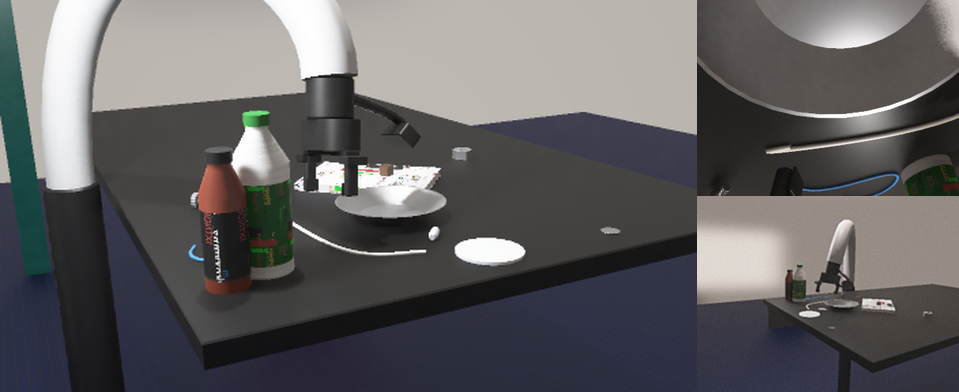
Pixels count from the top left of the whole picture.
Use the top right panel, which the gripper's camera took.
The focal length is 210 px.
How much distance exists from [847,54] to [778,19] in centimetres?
4.2

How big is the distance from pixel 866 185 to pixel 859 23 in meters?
0.224

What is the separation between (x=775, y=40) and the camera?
4.11 inches

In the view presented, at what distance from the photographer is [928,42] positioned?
102 millimetres

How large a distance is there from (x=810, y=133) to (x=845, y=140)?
31mm

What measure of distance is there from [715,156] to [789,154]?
8.1cm

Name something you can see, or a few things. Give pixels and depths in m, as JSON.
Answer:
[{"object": "bolt", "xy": [719, 195], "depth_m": 0.226}, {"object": "plate", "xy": [835, 12], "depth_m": 0.098}]

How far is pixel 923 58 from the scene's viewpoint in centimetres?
10.6

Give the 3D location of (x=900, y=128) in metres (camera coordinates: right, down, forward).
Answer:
(0.063, 0.026, 0.174)

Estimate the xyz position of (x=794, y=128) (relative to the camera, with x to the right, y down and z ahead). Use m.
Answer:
(-0.027, 0.024, 0.165)

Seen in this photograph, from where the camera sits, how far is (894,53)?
11.1cm

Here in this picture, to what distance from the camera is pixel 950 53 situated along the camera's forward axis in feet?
0.323

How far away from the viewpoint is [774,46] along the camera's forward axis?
106 millimetres

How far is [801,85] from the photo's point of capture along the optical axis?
11.5cm

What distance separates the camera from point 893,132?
172mm
